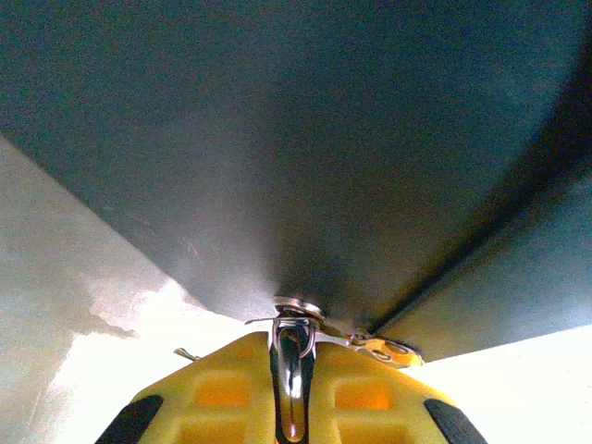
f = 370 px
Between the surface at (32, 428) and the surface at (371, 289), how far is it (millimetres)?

72

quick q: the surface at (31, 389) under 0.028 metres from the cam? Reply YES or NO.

NO

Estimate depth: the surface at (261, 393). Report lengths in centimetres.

6.5

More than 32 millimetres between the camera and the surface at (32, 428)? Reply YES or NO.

YES

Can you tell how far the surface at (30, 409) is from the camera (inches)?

2.7

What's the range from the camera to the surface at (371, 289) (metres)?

0.065

